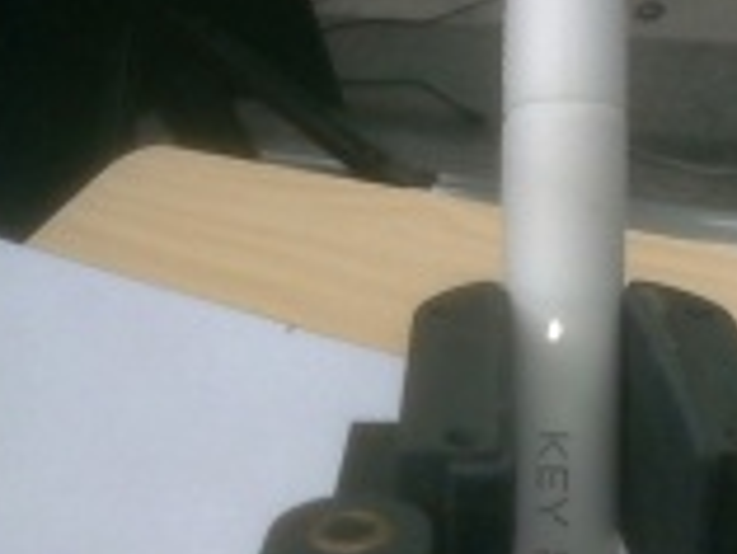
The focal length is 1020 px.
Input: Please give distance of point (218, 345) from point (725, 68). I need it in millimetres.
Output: 1366 millimetres
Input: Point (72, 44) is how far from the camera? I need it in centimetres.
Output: 138.3 centimetres
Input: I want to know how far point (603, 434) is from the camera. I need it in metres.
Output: 0.086 metres
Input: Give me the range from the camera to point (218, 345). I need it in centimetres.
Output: 38.3 centimetres
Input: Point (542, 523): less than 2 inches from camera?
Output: Nope
